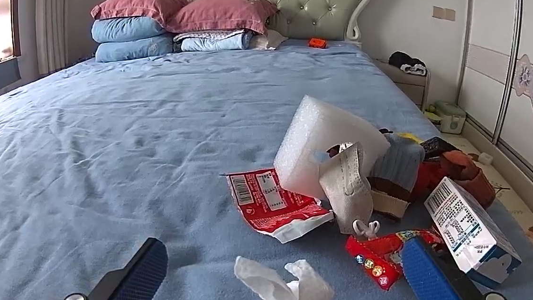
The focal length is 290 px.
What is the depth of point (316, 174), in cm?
27.2
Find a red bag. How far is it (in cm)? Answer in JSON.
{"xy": [279, 204], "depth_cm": 29.8}
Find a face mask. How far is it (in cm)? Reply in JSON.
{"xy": [348, 192], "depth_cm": 24.4}
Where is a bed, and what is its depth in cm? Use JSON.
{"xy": [70, 150], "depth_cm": 41.6}
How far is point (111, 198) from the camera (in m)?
0.301
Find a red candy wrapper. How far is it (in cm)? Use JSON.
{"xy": [379, 257], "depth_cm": 19.8}
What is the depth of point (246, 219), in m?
0.270
